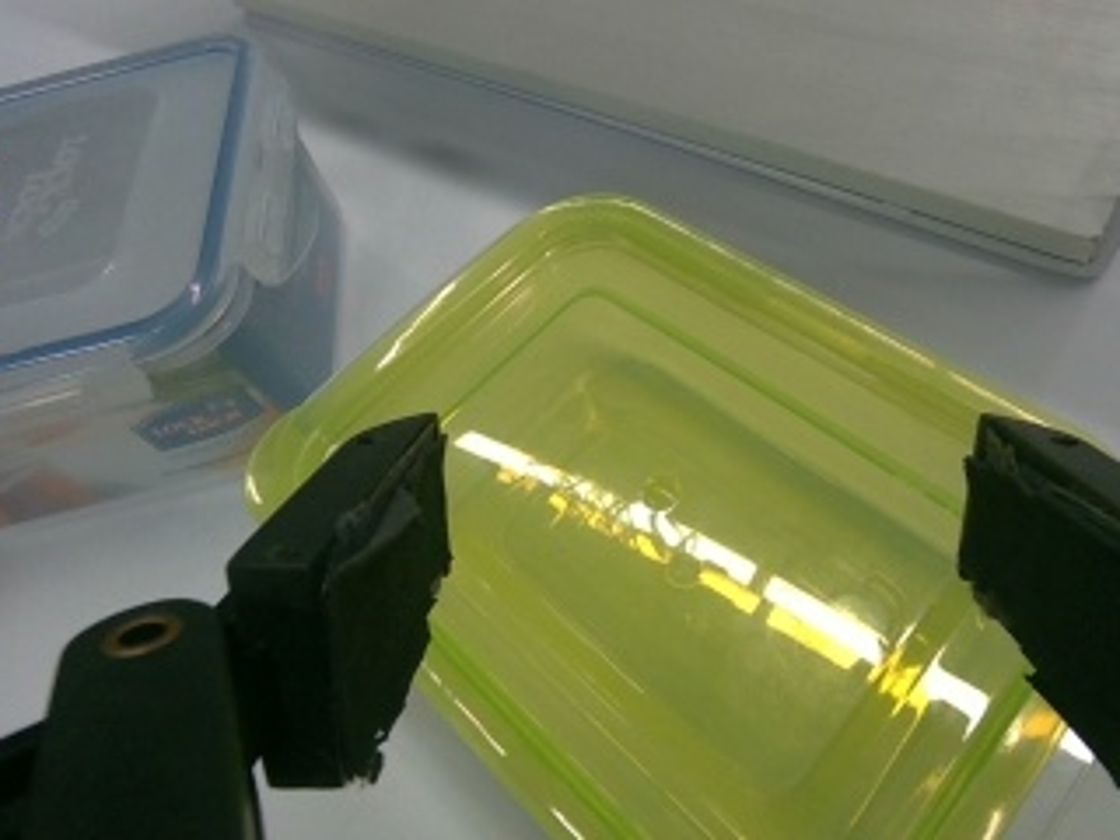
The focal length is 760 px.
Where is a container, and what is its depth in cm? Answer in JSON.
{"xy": [124, 257], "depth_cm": 18.6}
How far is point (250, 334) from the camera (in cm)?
19.5
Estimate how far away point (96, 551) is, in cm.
22.0
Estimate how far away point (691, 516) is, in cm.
19.5
